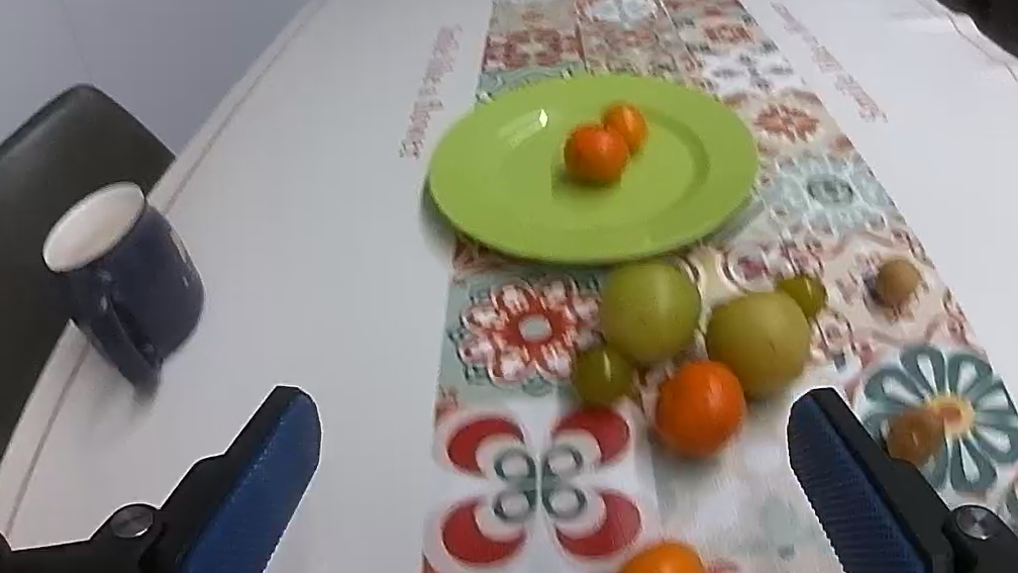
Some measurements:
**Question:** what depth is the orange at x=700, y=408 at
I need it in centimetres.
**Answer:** 24 centimetres

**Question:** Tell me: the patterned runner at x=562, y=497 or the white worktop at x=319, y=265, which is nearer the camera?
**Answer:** The patterned runner

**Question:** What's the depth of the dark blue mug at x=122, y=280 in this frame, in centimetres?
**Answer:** 28 centimetres

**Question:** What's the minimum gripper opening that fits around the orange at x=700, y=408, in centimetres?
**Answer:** 4 centimetres

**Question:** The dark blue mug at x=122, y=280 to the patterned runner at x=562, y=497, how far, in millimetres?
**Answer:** 260 millimetres

